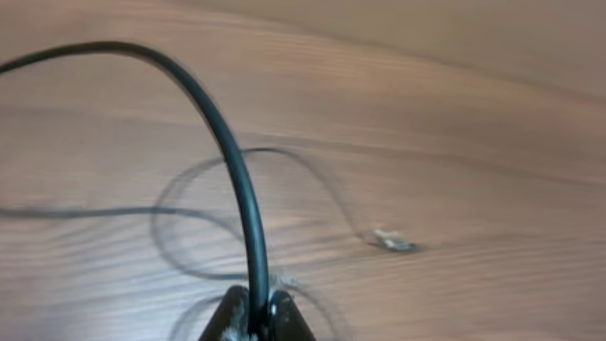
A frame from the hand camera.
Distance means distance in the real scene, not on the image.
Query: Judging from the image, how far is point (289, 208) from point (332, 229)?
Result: It comes to 5.1 cm.
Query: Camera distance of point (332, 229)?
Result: Maybe 47.4 cm.
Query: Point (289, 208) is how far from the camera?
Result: About 46.1 cm.
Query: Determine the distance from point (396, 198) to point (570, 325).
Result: I'd say 27.0 cm.
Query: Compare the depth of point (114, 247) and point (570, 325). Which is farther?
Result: Point (570, 325) is the more distant one.
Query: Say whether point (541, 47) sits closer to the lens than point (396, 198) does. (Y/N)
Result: N
